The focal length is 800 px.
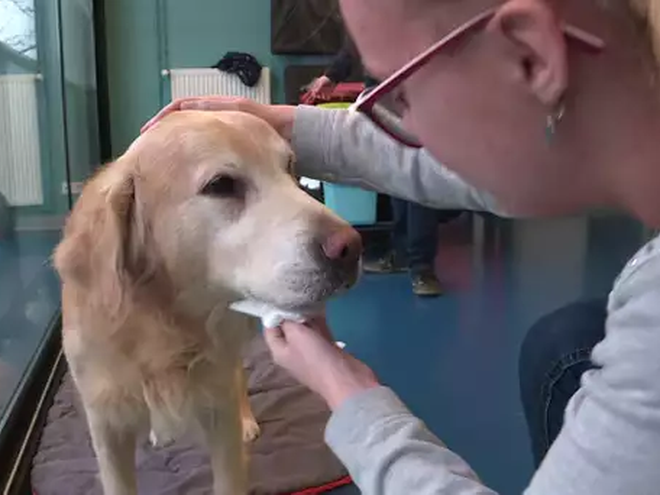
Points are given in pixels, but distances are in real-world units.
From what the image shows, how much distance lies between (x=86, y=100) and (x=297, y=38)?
1.28 metres

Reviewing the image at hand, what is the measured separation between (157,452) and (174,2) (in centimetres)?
367

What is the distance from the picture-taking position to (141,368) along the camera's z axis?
3.95 ft

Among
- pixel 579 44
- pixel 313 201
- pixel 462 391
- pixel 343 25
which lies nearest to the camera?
pixel 579 44

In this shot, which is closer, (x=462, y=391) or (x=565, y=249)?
(x=462, y=391)

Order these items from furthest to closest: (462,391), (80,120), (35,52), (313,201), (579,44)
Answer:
1. (80,120)
2. (35,52)
3. (462,391)
4. (313,201)
5. (579,44)

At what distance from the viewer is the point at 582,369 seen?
3.49 feet

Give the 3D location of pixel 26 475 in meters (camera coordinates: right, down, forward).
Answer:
(-0.60, 0.45, 1.58)

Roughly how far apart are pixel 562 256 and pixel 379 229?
0.88 m

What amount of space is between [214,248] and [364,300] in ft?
6.14

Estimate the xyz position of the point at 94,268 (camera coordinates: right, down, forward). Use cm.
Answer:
(-33, 3, 111)

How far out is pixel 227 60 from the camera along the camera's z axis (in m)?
4.74

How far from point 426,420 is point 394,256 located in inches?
67.6

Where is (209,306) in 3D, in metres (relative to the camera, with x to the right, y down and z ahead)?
(-0.18, 0.09, 1.17)

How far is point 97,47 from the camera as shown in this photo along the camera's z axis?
4638mm

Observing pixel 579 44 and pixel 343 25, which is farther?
pixel 343 25

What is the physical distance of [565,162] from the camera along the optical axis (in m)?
0.62

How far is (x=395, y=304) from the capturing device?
9.47 feet

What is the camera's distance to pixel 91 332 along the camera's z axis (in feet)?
3.88

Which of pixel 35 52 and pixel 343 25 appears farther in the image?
pixel 35 52

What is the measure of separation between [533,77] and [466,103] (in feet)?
0.18

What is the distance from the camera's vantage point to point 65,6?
3.63 meters

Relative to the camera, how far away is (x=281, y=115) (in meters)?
1.27
